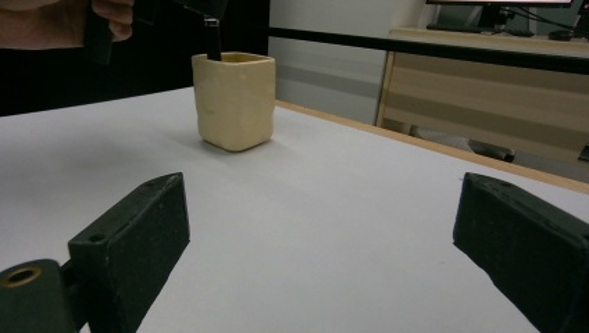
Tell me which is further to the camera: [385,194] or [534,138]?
[534,138]

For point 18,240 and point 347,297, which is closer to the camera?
point 347,297

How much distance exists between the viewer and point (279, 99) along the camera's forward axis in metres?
1.905

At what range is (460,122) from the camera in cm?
136.3

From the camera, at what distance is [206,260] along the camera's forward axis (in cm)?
21.9

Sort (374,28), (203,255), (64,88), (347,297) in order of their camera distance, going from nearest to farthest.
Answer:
1. (347,297)
2. (203,255)
3. (64,88)
4. (374,28)

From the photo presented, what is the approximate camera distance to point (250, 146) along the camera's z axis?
393 millimetres

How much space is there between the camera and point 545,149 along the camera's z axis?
47.46 inches

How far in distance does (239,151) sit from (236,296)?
22.4cm

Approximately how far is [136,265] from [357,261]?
18.6 centimetres

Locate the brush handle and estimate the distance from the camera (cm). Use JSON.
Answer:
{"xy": [211, 42], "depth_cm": 36.6}

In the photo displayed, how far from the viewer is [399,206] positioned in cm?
29.7

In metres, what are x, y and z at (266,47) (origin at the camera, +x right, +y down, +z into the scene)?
(-0.142, -0.606, 1.539)

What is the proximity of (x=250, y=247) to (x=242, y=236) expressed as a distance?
0.015 meters

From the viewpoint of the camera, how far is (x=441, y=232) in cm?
26.4

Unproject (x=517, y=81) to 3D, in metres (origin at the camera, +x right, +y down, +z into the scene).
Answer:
(0.881, -0.336, 1.180)

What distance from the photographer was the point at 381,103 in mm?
1539

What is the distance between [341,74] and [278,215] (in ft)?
4.751

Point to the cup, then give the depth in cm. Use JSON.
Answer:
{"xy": [234, 101], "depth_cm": 35.0}
